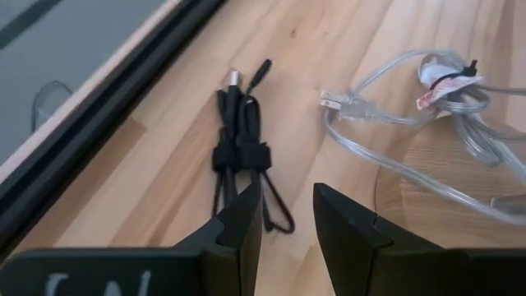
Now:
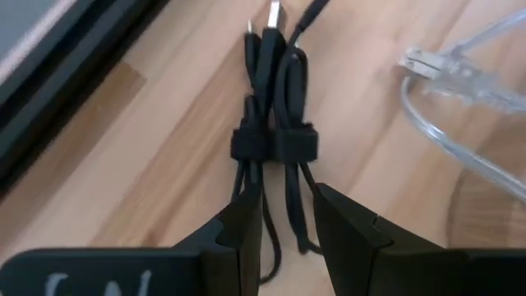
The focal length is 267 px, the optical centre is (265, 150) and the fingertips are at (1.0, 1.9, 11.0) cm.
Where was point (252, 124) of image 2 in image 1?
[225, 146]
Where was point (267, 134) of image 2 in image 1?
[236, 152]
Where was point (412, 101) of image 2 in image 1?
[333, 126]
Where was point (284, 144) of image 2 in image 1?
[249, 154]
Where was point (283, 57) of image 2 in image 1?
[241, 102]
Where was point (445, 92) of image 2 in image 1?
[351, 117]
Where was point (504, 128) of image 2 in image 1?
[398, 139]
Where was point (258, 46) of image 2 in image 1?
[225, 96]
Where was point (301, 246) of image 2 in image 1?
[267, 226]
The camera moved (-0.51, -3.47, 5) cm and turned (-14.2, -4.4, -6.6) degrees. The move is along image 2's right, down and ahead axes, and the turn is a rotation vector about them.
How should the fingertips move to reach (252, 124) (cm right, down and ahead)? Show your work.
In image 1: (225, 146)
Lens distortion: small
Corrected for the turn = (225, 146) rotated by (14.2, 4.4, 6.6) degrees = (249, 75)
Shift in y = 75 - 124 = -49 px
Pixels from centre = 75 - 150 = -75 px
Depth = (focal length × move down - pixels from centre × move ahead) / shift = (267 × (-3.47) - (-75) × 5) / (-49) = (-926.49 - (-375)) / (-49) = -551.49 / (-49) = 11.3 cm
Right of the camera = (x - centre x) × depth / focal length = (252 - 265) × 11.3 / 267 = -0.6 cm
Down from the camera = (y - centre y) × depth / focal length = (124 - 150) × 11.3 / 267 = -1.1 cm
Offset = (right, down, depth) - fingertips = (-0.6, -1.1, 11.3) - (1.0, 1.9, 11.0) = (-1.6, -3.0, 0.3) cm
Between the fingers? no
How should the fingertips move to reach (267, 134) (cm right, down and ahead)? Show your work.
In image 1: (236, 152)
Lens distortion: small
Corrected for the turn = (236, 152) rotated by (14.2, 4.4, 6.6) degrees = (260, 83)
Shift in y = 83 - 134 = -51 px
Pixels from centre = 83 - 150 = -67 px
Depth = (focal length × move down - pixels from centre × move ahead) / shift = (267 × (-3.47) - (-67) × 5) / (-51) = (-926.49 - (-335)) / (-51) = -591.49 / (-51) = 11.6 cm
Right of the camera = (x - centre x) × depth / focal length = (267 - 265) × 11.6 / 267 = 0.1 cm
Down from the camera = (y - centre y) × depth / focal length = (134 - 150) × 11.6 / 267 = -0.7 cm
Offset = (right, down, depth) - fingertips = (0.1, -0.7, 11.6) - (1.0, 1.9, 11.0) = (-0.9, -2.6, 0.6) cm
Between the fingers? no
